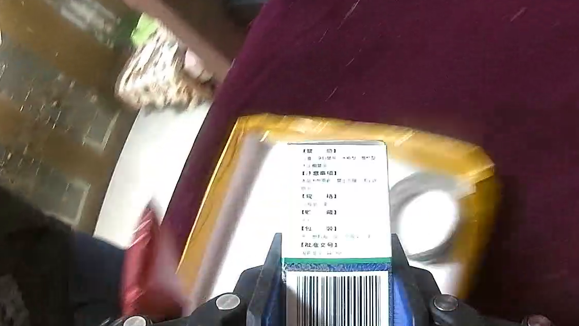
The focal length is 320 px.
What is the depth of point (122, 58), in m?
2.429
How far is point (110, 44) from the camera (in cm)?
232.9
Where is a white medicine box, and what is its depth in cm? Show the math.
Location: (337, 217)
Edges: (280, 257), (390, 255)
Span in the image = sqrt((390 - 280)^2 + (257 - 255)^2) = 110 px
Real span ≈ 3.7 cm
Distance = focal length * real span / span in the image = 320 * 3.7 / 110 = 10.8 cm
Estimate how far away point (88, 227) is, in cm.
217.2
